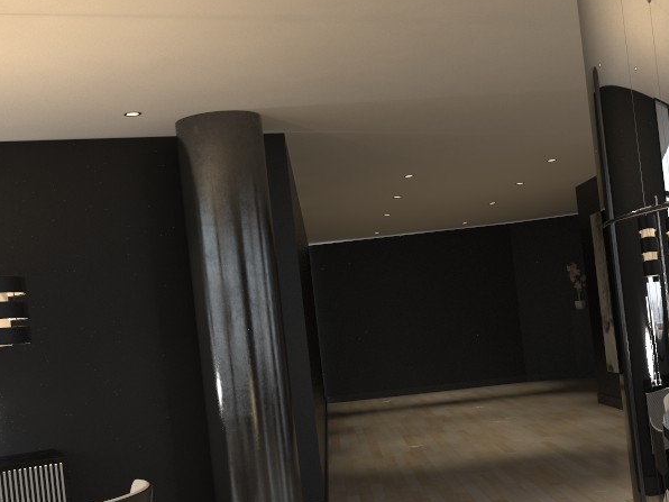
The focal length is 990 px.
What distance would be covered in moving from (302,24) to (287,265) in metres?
2.61

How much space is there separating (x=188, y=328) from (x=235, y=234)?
89 centimetres

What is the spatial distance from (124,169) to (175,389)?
4.91ft

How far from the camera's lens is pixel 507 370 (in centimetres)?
1689

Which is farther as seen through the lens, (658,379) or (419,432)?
(419,432)

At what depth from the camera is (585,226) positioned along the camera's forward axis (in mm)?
12303

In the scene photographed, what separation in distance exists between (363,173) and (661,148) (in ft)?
26.1

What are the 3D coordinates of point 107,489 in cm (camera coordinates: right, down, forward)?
(-147, 153, 629)

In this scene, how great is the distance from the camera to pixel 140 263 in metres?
6.54

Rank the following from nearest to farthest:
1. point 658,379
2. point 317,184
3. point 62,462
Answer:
point 658,379, point 62,462, point 317,184

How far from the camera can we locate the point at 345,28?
4.75 metres

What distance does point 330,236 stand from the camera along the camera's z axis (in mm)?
15803

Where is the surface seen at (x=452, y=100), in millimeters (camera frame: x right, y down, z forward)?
(780, -987, 6624)

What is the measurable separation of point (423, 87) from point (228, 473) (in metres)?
2.66

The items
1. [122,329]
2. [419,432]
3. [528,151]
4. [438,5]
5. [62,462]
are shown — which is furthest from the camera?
[419,432]

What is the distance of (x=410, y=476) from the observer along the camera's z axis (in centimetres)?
830

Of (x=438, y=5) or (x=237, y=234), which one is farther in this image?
(x=237, y=234)

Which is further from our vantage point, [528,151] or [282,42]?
[528,151]

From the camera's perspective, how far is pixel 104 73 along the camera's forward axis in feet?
16.5

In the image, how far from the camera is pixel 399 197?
38.0 feet

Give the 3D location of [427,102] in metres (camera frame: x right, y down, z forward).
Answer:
(0.61, -0.97, 6.60)

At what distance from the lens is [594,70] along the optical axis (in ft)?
5.64

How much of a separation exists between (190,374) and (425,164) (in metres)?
3.66
